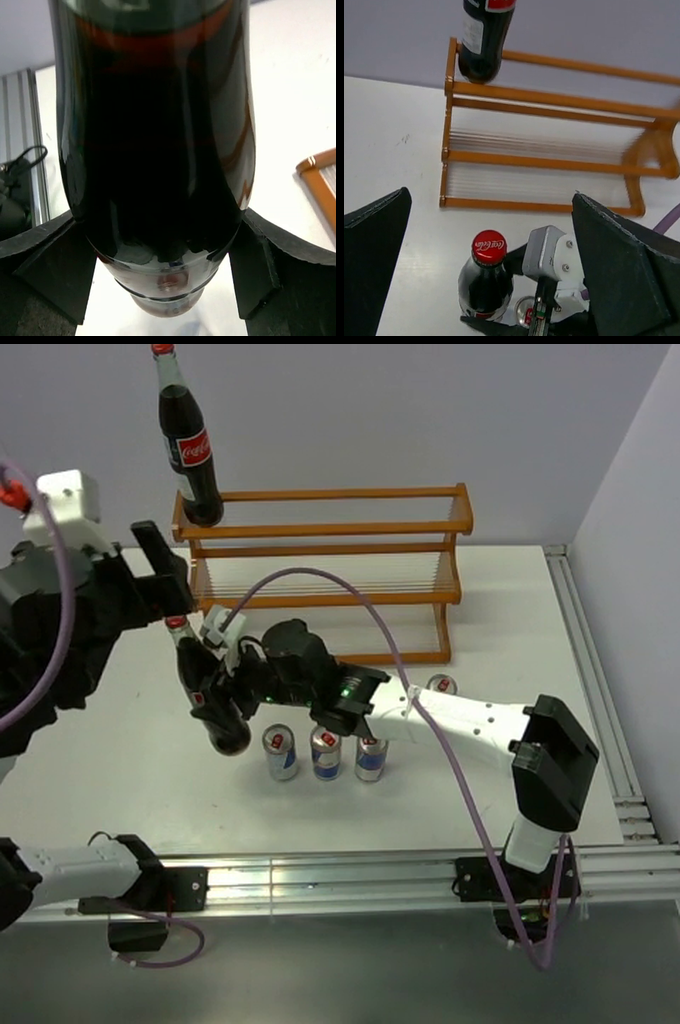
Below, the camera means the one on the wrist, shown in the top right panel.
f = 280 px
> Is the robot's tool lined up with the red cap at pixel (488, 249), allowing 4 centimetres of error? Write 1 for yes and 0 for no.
0
